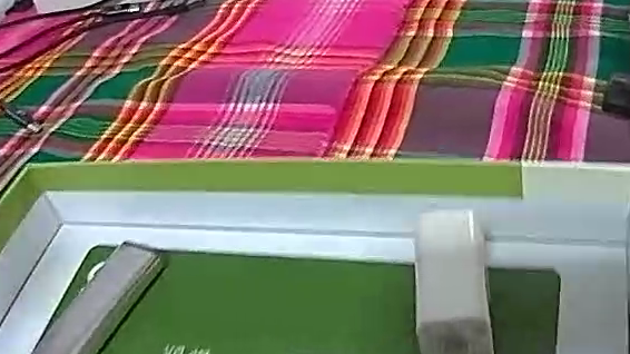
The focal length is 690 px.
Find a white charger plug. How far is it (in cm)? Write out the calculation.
Position in the image: (452, 308)
Edge pixels: (415, 316), (490, 311)
Size in pixels = √((490 - 415)² + (316 - 311)²) = 75 px
Actual size ≈ 1.9 cm
Distance = focal length · actual size / size in pixels = 690 · 1.9 / 75 = 17.5 cm
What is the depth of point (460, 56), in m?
0.33
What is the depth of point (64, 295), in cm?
24.6
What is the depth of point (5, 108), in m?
0.37
